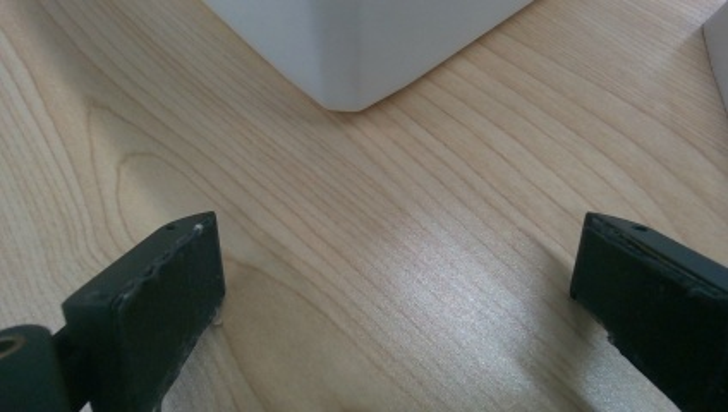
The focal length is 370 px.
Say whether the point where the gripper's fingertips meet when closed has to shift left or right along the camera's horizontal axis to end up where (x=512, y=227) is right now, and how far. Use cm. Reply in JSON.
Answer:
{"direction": "right", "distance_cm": 3.4}

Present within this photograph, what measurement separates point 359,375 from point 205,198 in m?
0.067

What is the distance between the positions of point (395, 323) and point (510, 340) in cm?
2.9

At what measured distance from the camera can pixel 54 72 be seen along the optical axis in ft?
0.445

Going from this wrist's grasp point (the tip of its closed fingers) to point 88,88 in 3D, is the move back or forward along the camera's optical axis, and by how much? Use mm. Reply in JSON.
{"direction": "forward", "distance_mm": 20}

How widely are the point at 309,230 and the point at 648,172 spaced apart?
0.105 m

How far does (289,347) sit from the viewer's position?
0.303 ft

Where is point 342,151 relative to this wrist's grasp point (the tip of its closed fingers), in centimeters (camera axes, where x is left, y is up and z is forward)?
(1.5, 2.4, 0.6)

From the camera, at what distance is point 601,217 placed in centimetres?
7.9

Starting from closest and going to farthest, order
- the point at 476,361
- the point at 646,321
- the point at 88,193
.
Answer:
the point at 646,321, the point at 476,361, the point at 88,193

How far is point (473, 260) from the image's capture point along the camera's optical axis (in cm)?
10.2

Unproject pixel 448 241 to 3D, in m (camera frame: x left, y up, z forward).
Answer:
(-0.024, -0.010, 0.104)

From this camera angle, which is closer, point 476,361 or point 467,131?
point 476,361

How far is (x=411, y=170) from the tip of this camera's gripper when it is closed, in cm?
1.8

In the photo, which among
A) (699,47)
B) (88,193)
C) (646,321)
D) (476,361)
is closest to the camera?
(646,321)

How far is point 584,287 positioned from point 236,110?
0.114 meters

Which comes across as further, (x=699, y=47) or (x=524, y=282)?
(x=699, y=47)

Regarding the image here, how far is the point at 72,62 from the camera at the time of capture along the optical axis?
138 millimetres

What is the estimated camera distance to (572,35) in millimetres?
142

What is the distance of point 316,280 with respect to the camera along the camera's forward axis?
10.0cm

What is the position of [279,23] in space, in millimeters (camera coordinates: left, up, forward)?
(21, 46, 94)

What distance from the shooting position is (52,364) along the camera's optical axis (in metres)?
0.049

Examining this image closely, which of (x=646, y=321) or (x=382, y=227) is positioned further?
(x=382, y=227)

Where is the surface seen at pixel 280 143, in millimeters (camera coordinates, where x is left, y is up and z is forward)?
(27, 20, 120)

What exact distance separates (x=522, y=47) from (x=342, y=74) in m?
0.084

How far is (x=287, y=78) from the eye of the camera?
0.133 metres

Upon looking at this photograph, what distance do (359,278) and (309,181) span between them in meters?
0.034
